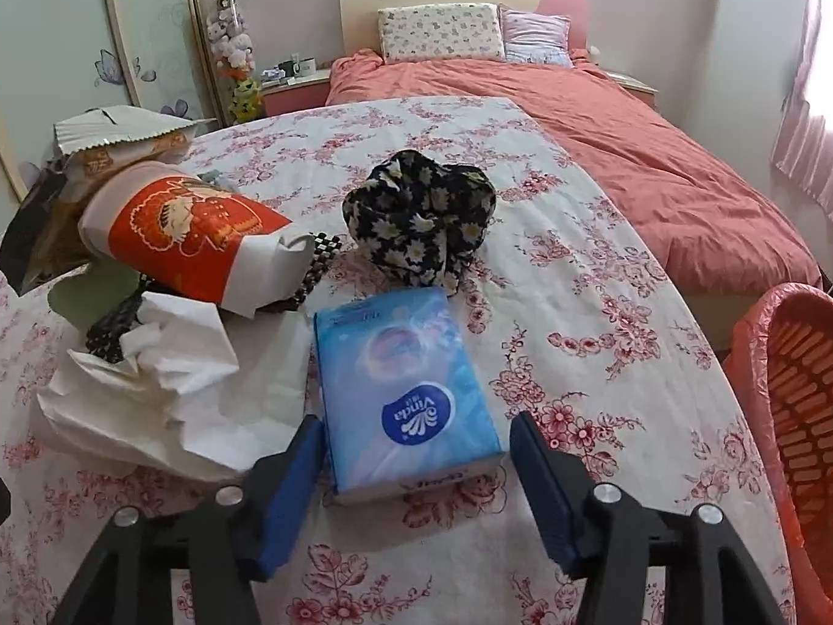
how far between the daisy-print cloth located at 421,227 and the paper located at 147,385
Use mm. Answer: 107 mm
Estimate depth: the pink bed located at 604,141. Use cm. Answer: 94.5 cm
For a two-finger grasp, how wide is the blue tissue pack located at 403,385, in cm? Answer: 5.1 cm
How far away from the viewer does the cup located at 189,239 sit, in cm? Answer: 11.0 cm
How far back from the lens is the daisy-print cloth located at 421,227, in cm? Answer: 13.5 cm
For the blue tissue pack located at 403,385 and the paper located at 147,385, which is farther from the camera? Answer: the blue tissue pack
